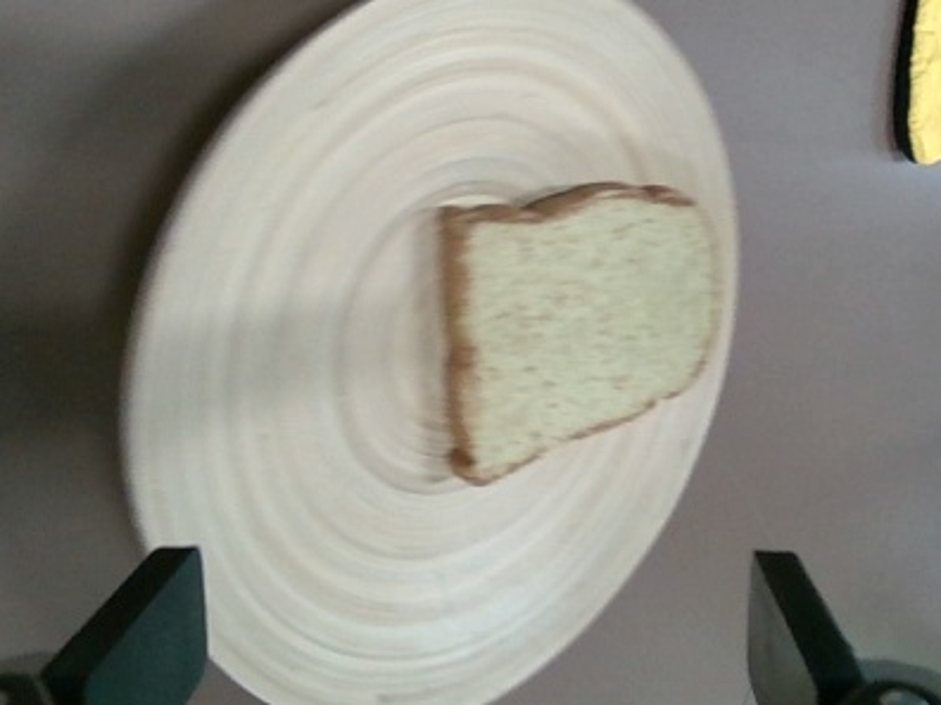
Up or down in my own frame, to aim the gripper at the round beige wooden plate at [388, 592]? down
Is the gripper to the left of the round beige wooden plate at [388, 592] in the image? no
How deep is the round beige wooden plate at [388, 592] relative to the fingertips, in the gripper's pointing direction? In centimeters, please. 20.2 centimeters
